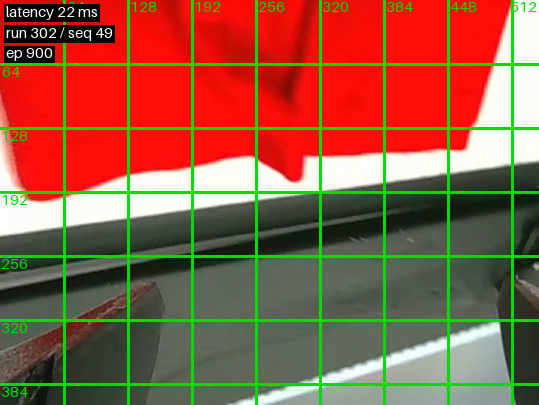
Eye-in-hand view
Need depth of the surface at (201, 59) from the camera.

Roughly 231 millimeters from the viewpoint.

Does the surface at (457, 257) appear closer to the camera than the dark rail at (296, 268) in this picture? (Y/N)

N

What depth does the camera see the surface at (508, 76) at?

326 millimeters or so.

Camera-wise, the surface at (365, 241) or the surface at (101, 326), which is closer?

Closer: the surface at (101, 326)

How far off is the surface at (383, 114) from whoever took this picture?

Close to 294 millimeters.

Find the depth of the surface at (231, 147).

Looks like 266 millimeters.

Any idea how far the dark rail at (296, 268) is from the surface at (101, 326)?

They're about 226 millimeters apart.

